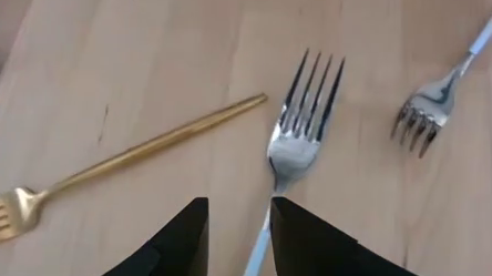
If the robot picked up the gold fork at x=0, y=218, which horizontal direction would it need to carry it to reach the silver fork at x=301, y=124? -> right
Does forward motion of 200 mm put the gripper's fingertips on the near side of the point level with the silver fork at x=301, y=124? Yes or no? -> no
Take the gold fork at x=0, y=218 as the reference point: in the frame, is the silver fork at x=301, y=124 up or down from it? -> up
If the gripper were moved 28 mm forward, would its fingertips stop short of the gold fork at x=0, y=218? Yes or no? -> yes
